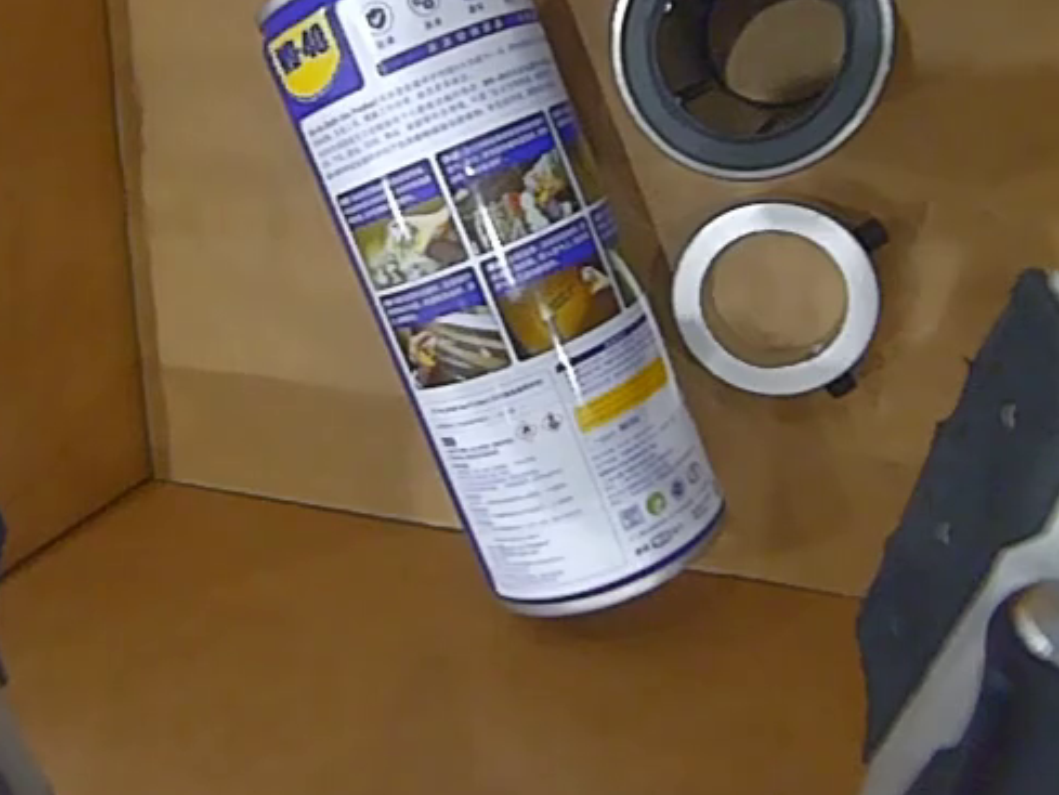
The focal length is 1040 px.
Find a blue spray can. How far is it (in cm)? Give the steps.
Pixel: (481, 219)
Edges: (348, 251), (582, 161)
Apparent span = √((582 - 348)² + (251 - 161)²) = 251 px
Actual span ≈ 5.8 cm
Distance = focal length × actual span / apparent span = 1040 × 5.8 / 251 = 24.0 cm
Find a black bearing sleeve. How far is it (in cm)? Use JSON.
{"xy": [746, 37], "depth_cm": 25.5}
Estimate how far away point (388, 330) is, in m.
0.248
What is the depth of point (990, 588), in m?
0.077
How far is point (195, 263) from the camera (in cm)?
33.2
